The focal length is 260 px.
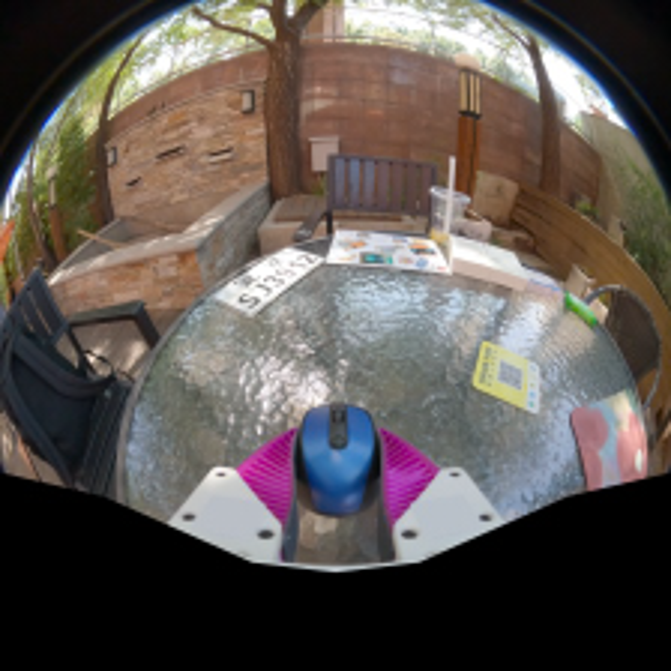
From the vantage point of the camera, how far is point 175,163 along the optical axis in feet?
7.43

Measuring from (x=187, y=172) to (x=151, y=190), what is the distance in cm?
66.7

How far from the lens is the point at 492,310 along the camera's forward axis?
33.3 cm

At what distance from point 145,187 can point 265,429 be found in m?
3.99

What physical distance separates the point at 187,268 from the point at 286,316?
4.486 ft

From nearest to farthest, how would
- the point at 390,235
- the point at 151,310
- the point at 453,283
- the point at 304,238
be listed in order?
1. the point at 453,283
2. the point at 390,235
3. the point at 304,238
4. the point at 151,310

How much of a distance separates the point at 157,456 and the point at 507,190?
395.6 centimetres

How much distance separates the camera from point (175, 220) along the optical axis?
278.5 cm

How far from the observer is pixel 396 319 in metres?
0.32

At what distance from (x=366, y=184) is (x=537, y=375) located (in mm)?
1015

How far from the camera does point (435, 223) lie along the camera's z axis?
0.49m

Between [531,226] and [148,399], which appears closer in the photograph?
[148,399]

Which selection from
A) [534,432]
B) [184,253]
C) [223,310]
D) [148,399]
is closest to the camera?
[534,432]

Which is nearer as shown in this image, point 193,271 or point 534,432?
point 534,432

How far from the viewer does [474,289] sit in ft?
1.22

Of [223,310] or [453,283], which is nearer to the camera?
[223,310]

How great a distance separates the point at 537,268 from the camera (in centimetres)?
214.6

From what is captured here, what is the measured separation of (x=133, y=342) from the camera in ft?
4.46

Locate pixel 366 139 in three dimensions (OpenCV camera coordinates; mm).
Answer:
(368, -2319, 2451)

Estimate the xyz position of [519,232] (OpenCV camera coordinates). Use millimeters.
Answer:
(2360, -1317, 2542)

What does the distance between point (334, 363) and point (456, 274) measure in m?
0.28

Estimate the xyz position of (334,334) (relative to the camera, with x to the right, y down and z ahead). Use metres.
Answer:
(-0.002, -0.001, 0.295)

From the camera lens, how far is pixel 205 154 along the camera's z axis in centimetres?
226.8
